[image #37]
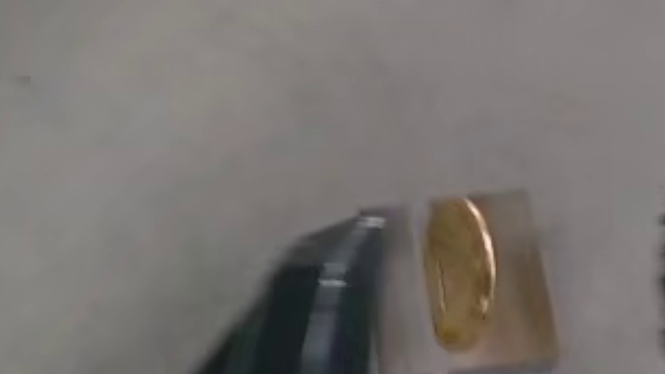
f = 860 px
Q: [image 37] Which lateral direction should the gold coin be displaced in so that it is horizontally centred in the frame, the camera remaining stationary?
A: left
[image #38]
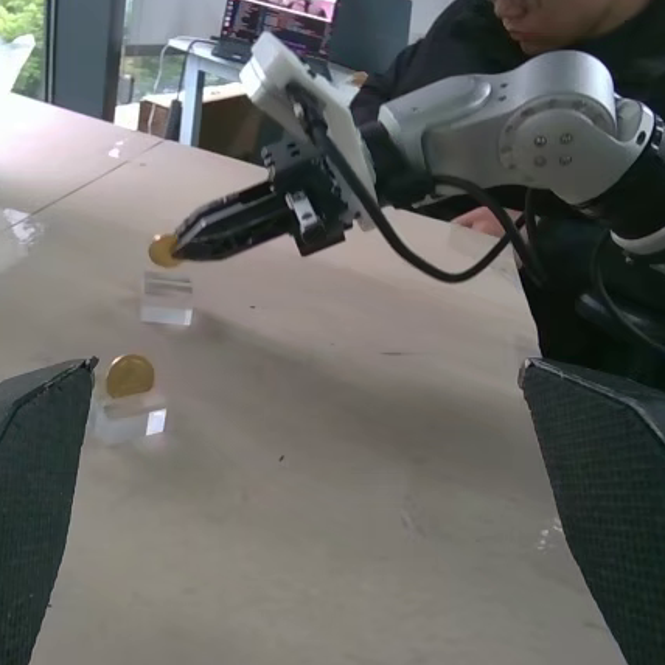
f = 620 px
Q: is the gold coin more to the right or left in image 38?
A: left
